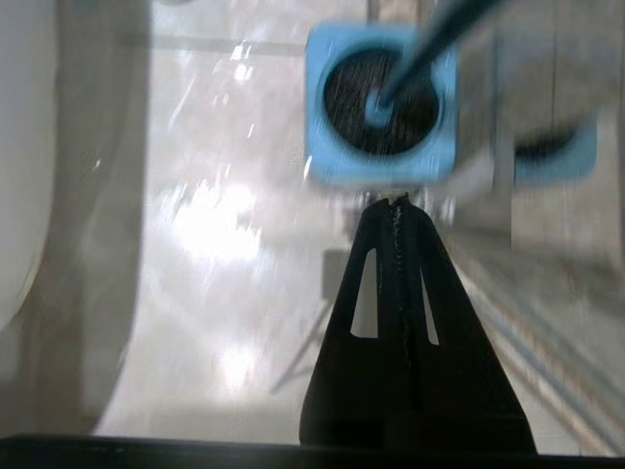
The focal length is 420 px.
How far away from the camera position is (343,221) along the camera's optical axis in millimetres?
428

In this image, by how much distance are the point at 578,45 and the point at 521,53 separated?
0.063m

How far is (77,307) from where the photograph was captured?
42.3 cm

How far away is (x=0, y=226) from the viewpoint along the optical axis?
352 millimetres

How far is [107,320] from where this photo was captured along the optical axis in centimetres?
42.4

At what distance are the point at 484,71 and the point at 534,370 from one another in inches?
12.56

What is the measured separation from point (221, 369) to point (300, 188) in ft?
0.655

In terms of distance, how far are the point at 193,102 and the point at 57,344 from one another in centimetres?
26.8

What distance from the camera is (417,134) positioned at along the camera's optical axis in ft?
0.874

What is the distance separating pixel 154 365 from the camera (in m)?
0.429

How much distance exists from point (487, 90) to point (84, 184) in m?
0.409

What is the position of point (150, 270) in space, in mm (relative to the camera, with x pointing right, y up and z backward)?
(-156, -35, -421)

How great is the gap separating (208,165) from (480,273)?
29.3 centimetres

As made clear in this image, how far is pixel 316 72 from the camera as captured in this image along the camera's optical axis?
10.10 inches

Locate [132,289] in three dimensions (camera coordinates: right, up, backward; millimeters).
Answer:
(-174, -54, -422)

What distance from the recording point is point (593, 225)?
0.426 metres

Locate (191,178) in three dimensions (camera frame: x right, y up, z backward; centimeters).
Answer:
(-11.6, 5.4, -41.7)

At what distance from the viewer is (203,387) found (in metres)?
0.433
